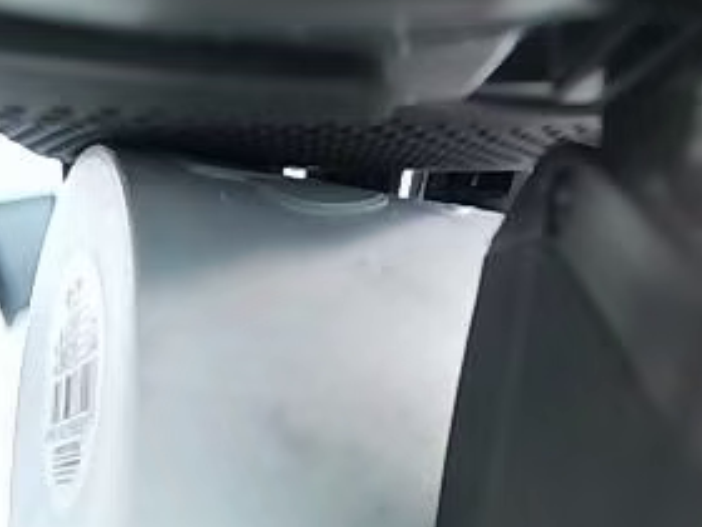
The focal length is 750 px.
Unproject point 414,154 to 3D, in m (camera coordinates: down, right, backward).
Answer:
(-0.011, 0.006, -0.083)

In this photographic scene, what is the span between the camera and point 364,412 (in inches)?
2.96

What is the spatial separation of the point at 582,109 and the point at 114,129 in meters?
0.044

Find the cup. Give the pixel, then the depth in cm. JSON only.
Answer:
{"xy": [246, 432], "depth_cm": 7.1}

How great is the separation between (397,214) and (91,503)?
1.85 inches

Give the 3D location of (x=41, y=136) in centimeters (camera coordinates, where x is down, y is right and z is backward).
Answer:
(-1.4, -3.3, -7.9)

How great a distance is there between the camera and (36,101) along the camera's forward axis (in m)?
0.067

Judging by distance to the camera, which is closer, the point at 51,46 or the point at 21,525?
the point at 51,46

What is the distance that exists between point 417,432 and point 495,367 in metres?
0.015

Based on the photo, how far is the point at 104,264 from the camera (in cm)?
8.0

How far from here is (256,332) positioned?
0.075 metres

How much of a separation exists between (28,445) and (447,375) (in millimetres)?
57

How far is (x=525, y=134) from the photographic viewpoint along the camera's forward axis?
7.3 centimetres

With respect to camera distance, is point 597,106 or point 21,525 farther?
point 21,525

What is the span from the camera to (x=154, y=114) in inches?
2.74

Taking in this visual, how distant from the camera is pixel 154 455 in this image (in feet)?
0.221

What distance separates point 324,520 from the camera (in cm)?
7.1
